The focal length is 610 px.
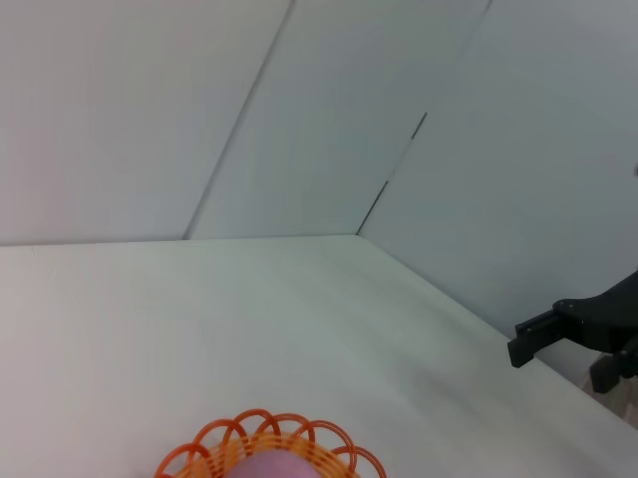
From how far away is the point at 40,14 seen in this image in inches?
15.26

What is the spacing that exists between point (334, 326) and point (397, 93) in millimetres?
338

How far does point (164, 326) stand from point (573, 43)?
2.060ft

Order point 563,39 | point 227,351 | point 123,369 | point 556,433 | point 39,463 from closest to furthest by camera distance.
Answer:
point 39,463 → point 123,369 → point 227,351 → point 556,433 → point 563,39

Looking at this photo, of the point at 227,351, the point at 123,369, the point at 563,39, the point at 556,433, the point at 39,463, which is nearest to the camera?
the point at 39,463

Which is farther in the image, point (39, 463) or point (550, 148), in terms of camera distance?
point (550, 148)

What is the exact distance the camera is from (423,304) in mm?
799

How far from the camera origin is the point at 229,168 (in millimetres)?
616

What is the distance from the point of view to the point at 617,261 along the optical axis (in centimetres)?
77.0

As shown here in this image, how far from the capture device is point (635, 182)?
2.470 ft

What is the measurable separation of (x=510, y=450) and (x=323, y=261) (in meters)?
0.309

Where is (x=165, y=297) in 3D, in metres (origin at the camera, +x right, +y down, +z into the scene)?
(-0.122, 0.046, 0.507)

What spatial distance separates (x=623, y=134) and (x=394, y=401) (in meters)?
0.469

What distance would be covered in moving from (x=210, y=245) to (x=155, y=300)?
153mm

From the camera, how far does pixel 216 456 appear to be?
1.098ft

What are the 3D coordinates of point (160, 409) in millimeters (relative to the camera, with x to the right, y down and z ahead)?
(-95, 106, 386)

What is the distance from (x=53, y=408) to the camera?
1.133 feet

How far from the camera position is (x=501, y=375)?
70.8cm

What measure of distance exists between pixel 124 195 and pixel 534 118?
1.799 feet

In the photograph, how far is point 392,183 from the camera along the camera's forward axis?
35.95 inches

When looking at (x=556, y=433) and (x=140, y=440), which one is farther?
(x=556, y=433)

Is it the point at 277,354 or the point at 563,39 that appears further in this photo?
the point at 563,39

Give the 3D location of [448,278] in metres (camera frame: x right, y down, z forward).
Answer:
(0.197, 0.053, 0.882)
